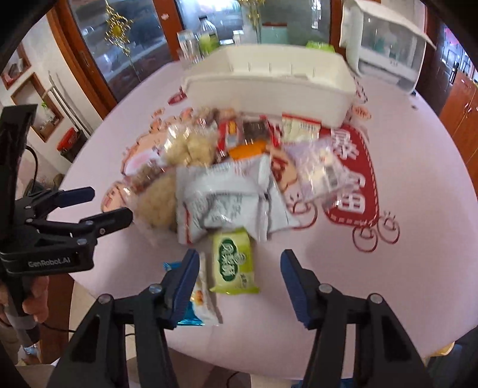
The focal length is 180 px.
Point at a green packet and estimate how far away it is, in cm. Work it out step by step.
Pixel: (234, 263)
Opposite edges: (229, 231), (233, 295)
Apparent size = √((233 − 229)² + (295 − 231)²) = 64 px
Actual size ≈ 6.8 cm
Depth = focal length × actual size / apparent size = 180 × 6.8 / 64 = 19.1 cm
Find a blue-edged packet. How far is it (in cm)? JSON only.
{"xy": [200, 301], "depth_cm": 16.4}
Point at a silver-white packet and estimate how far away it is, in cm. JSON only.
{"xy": [230, 203], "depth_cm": 18.2}
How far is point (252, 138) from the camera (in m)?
0.255
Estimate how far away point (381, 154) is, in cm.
23.7
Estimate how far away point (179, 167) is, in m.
0.216
